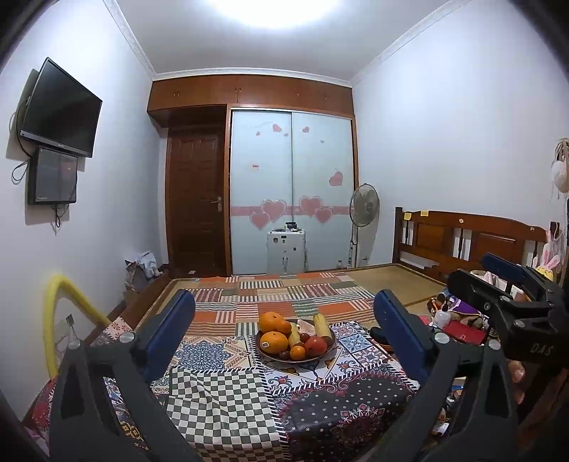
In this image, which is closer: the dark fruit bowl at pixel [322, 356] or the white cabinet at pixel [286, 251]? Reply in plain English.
the dark fruit bowl
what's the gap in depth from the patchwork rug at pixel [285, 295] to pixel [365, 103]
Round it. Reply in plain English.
Pixel [365, 103] is 3 feet farther back.
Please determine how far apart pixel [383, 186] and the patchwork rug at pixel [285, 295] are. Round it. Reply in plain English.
I'd say 5 feet.
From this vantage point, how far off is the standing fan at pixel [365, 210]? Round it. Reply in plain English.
I'd estimate 7 feet.
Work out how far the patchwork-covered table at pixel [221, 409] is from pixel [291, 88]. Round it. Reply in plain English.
Just about 9 feet.
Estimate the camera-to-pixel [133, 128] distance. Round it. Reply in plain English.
That's 6 feet.
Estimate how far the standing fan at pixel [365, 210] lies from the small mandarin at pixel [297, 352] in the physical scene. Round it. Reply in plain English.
About 6 feet apart.
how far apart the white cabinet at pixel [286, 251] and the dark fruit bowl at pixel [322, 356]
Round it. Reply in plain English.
That's roughly 5 feet.
